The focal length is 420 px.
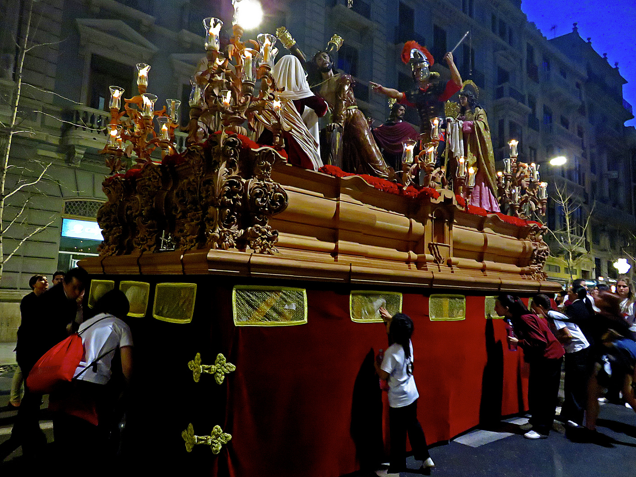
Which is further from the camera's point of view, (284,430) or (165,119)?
(165,119)

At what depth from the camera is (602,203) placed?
29.1m

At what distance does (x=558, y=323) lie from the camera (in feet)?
18.8

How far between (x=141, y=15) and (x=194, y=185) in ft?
39.4

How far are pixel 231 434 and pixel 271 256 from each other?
4.20ft

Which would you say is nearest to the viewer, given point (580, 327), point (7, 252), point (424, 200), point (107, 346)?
point (107, 346)

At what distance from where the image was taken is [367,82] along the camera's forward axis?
16.5 metres

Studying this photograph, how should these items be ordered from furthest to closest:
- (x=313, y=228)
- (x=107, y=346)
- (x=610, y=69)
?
1. (x=610, y=69)
2. (x=313, y=228)
3. (x=107, y=346)

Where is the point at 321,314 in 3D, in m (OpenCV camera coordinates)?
(0.03, 0.65, 3.55)

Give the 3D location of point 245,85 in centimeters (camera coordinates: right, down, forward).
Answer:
(-55, -115, 314)

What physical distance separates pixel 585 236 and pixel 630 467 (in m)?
26.9

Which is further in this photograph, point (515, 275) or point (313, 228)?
point (515, 275)

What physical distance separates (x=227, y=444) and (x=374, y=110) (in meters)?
15.9

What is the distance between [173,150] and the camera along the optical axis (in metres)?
4.21

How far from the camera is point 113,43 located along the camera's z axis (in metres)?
12.1

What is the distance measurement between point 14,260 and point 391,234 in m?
9.96

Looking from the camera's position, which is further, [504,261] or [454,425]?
[504,261]

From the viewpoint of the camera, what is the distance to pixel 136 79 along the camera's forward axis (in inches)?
496

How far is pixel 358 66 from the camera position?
17.4 m

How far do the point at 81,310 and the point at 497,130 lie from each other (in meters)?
24.6

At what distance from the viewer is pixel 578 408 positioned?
5.49 metres

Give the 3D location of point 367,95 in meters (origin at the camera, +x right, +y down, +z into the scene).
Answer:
(2.04, -5.89, 17.20)

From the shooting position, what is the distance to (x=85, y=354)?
289cm
